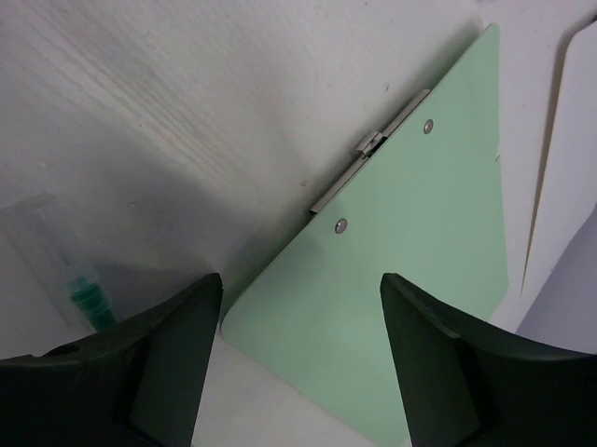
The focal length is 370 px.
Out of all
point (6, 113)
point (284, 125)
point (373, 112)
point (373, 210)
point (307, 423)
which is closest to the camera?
point (6, 113)

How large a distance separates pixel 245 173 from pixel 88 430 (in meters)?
0.098

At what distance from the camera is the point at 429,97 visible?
19.7cm

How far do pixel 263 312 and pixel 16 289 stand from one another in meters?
0.096

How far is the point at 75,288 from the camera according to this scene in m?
0.115

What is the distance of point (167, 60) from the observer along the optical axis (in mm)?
110

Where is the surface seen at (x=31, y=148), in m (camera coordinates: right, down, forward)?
(-0.073, -0.021, 0.097)

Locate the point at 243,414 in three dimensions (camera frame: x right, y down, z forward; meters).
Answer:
(-0.031, 0.098, 0.190)

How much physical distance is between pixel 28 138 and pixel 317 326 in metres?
0.156

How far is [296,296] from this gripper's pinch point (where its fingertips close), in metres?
0.037

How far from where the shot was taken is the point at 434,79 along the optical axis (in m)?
0.196

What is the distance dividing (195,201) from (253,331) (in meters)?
0.073

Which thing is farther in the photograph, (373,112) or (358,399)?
(358,399)

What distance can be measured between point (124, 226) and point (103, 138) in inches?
1.14

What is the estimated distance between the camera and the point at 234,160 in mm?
137

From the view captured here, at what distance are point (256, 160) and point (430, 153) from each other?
12.0cm

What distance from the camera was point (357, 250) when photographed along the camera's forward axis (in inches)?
7.98

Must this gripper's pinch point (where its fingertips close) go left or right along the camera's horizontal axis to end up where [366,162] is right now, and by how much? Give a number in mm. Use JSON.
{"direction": "right", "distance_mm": 33}

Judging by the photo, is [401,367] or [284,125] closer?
[401,367]

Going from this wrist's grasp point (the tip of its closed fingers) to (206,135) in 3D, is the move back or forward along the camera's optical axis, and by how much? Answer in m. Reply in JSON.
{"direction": "back", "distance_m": 0.022}

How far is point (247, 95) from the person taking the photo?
13.1 centimetres

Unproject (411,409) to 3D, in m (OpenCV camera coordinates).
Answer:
(0.033, 0.055, 0.109)

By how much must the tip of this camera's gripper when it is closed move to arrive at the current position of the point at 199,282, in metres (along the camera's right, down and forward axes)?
(-0.035, -0.003, -0.017)

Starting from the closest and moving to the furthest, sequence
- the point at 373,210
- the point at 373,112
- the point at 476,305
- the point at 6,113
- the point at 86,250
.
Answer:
the point at 6,113, the point at 86,250, the point at 373,112, the point at 373,210, the point at 476,305

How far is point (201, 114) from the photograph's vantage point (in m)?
0.123

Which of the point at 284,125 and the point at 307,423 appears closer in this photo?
the point at 284,125

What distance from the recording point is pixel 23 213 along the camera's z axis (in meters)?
0.101
